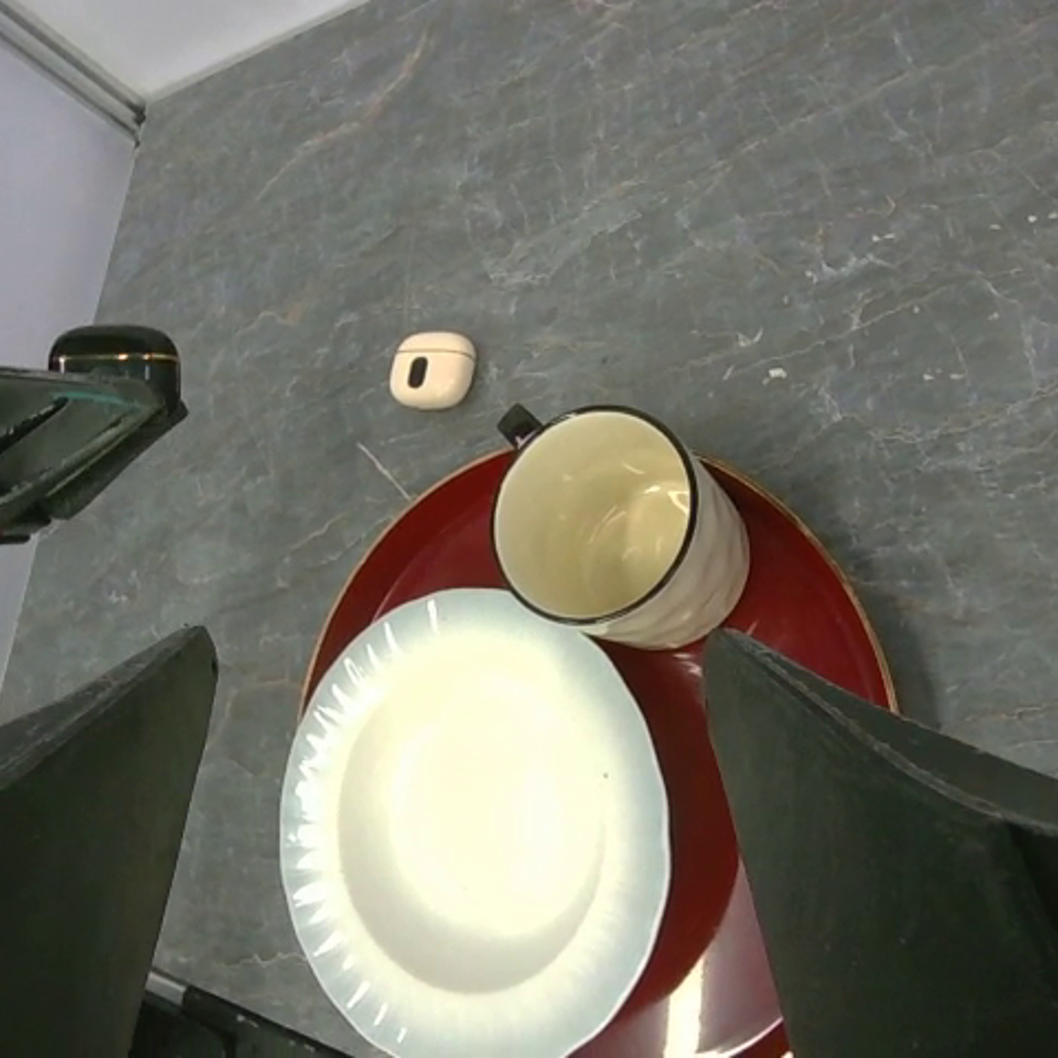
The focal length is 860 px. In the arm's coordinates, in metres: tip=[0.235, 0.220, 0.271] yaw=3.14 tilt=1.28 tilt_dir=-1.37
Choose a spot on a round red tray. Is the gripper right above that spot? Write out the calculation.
Round red tray: at (704, 997)
Where the gripper would land: (813, 759)
Error right in the picture ≈ -0.053 m
Error up in the picture ≈ -0.090 m
Picture right, in the arm's axes = (cos(yaw), sin(yaw)) = (cos(3.14), sin(3.14)) = (-1.000, 0.002)
Picture up, in the arm's axes = (-sin(yaw), cos(yaw)) = (-0.002, -1.000)
Move = error right · picture right + error up · picture up = -0.053 · (-1.000, 0.002) + (-0.090) · (-0.002, -1.000) = (0.053, 0.090) m
Goal = tip + move = (0.235, 0.220) + (0.053, 0.090) = (0.288, 0.310) m
Length of the move = √(0.053² + 0.090²) = 0.104 m
Lined up (within 0.02 m)? 0.104 ≥ 0.02, so no
